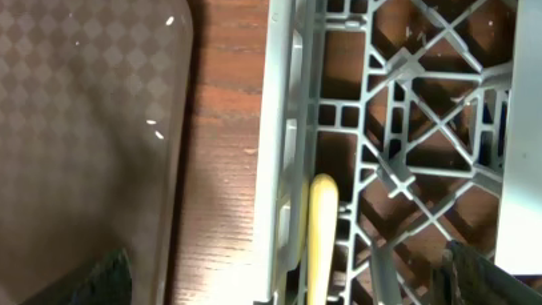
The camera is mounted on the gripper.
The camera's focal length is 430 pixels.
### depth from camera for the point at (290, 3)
17.4 cm

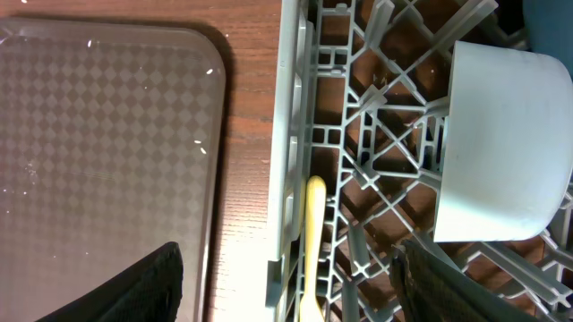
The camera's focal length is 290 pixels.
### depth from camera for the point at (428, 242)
22.1 cm

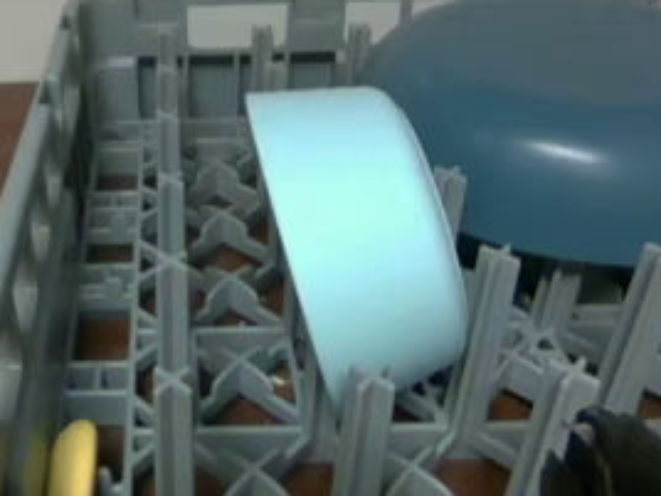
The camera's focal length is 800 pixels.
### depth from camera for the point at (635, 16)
41.0 cm

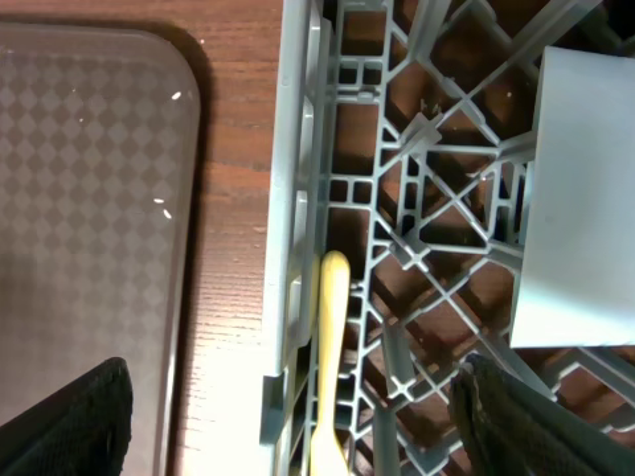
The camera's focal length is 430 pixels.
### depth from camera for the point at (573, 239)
13.3 cm

